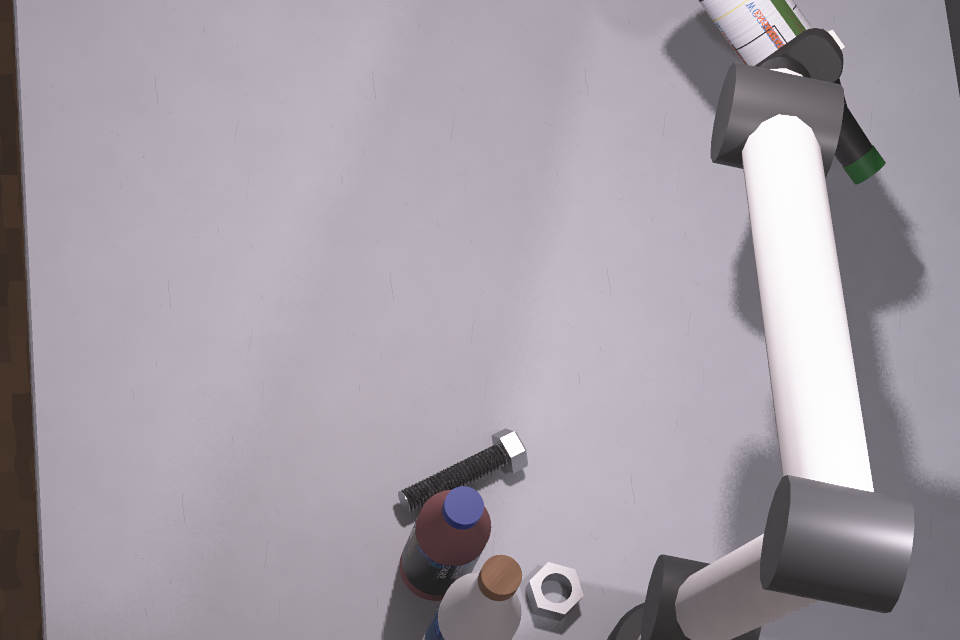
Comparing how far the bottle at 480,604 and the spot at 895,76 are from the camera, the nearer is the bottle at 480,604.
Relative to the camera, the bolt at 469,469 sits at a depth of 2.6 meters.
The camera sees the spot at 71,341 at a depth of 2.6 meters.
